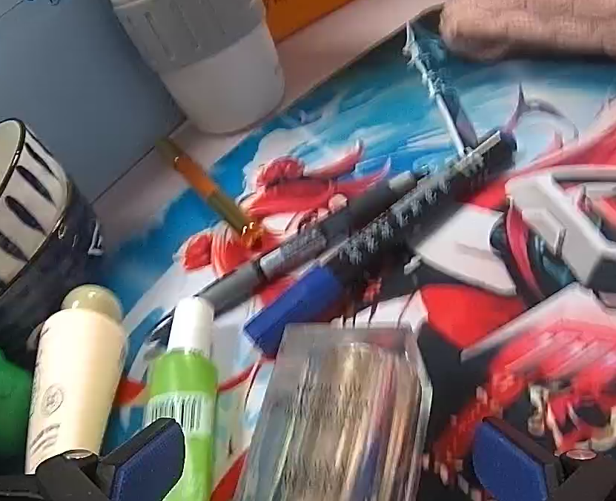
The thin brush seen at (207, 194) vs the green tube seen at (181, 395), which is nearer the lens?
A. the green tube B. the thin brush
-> A. the green tube
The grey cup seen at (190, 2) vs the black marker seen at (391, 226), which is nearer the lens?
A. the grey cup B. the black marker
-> B. the black marker
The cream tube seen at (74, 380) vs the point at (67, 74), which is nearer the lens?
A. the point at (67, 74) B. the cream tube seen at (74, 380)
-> B. the cream tube seen at (74, 380)
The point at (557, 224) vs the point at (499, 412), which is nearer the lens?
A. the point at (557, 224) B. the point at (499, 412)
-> B. the point at (499, 412)
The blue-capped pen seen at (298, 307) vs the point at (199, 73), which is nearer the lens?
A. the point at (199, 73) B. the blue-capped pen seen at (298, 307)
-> B. the blue-capped pen seen at (298, 307)
